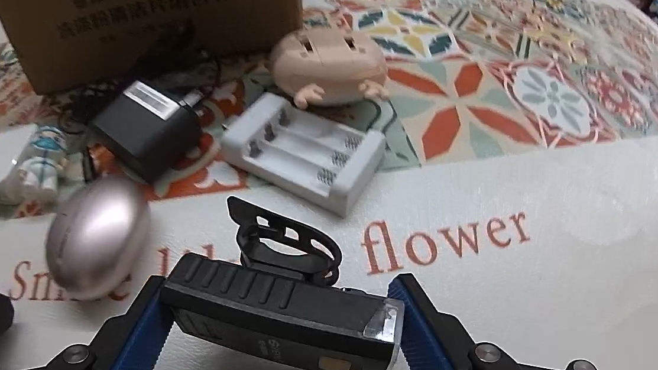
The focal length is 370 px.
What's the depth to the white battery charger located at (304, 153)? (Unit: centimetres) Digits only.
18.4
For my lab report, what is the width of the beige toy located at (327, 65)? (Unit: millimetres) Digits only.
65
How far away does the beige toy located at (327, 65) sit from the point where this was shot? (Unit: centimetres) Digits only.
18.3
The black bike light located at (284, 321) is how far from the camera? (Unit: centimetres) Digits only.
9.1
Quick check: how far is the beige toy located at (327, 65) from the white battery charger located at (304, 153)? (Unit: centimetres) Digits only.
4.9
